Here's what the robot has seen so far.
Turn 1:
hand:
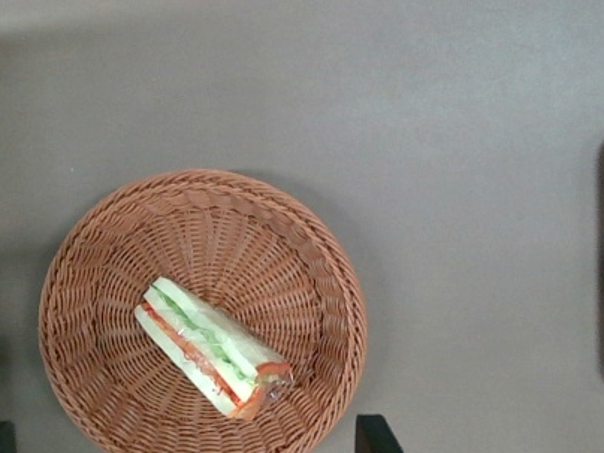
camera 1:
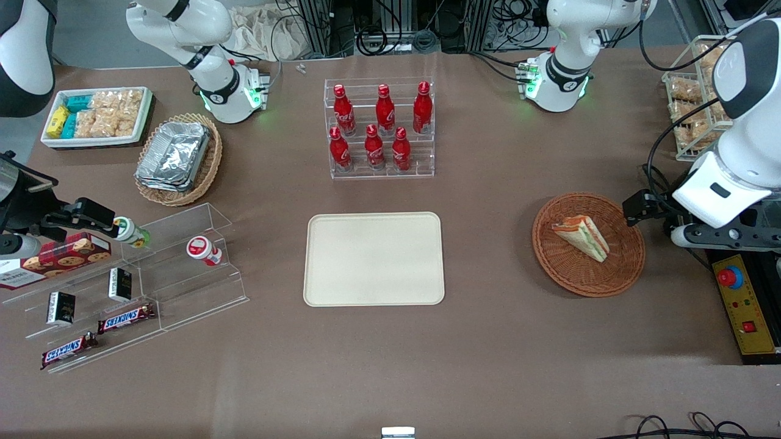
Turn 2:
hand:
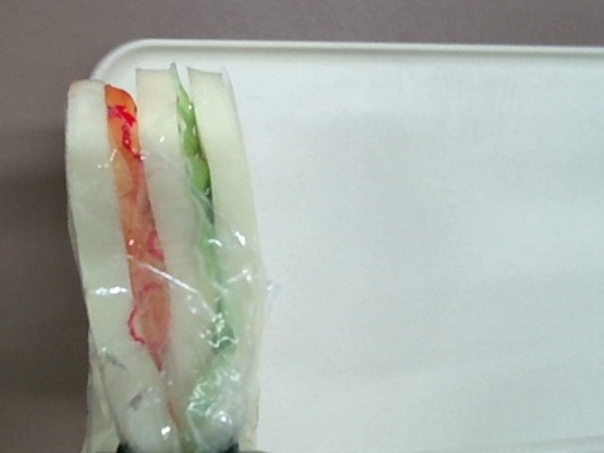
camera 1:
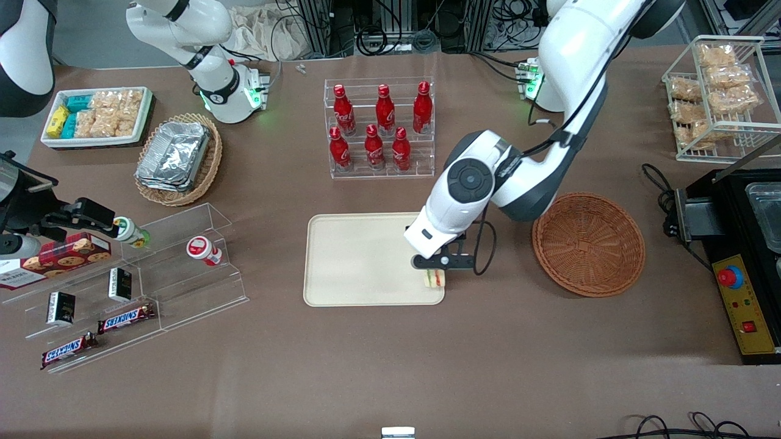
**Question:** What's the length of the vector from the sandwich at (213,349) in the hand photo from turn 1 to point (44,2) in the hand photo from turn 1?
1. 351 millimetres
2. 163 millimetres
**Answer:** 1

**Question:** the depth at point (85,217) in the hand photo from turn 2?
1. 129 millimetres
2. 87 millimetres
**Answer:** 1

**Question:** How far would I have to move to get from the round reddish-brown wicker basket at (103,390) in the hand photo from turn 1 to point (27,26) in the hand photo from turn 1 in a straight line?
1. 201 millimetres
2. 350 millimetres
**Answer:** 2

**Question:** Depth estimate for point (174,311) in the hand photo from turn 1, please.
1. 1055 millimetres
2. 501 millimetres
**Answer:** 2

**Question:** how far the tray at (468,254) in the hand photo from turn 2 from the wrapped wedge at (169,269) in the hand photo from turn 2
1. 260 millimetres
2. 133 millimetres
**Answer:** 1

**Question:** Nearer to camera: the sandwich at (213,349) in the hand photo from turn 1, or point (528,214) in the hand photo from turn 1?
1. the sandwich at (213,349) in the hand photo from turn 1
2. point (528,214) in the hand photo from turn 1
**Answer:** 1

